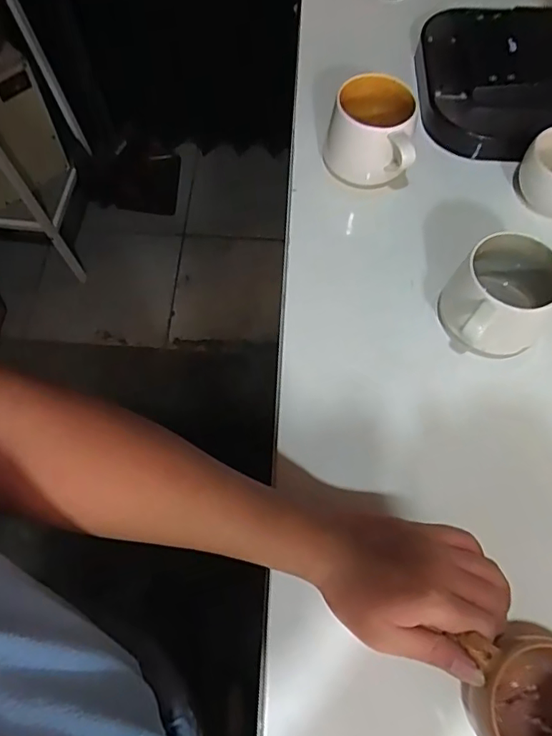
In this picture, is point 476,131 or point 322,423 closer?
point 322,423

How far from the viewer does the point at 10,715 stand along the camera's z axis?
203 millimetres

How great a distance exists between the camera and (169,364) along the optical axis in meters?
1.554

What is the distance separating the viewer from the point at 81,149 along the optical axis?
155.4cm

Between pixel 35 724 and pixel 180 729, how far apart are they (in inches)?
6.73

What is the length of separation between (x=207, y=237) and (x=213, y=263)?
90 mm

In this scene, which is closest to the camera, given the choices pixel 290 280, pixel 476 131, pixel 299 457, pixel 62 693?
pixel 62 693

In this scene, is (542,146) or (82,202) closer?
(542,146)

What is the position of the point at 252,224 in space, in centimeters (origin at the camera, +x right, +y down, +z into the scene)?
(-7.3, -43.5, 168.2)

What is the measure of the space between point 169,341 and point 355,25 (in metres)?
0.980

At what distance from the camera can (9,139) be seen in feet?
4.658

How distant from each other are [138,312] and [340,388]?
1.350 meters

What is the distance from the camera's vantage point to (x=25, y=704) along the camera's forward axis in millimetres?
213

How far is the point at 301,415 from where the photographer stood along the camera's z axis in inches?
18.48

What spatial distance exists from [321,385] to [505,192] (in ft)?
0.977

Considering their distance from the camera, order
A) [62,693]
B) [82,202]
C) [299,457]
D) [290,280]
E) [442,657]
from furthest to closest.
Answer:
[82,202] > [290,280] > [299,457] > [442,657] > [62,693]

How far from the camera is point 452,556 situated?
14.88 inches

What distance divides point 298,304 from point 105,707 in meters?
0.353

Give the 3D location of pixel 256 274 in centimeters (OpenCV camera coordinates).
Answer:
(-5.9, -28.1, 166.3)

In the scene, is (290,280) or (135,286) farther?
(135,286)

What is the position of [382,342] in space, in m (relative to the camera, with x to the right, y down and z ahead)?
(0.099, -0.023, 0.513)

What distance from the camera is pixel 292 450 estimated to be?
1.488 ft

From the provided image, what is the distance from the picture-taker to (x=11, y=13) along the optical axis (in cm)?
128.7
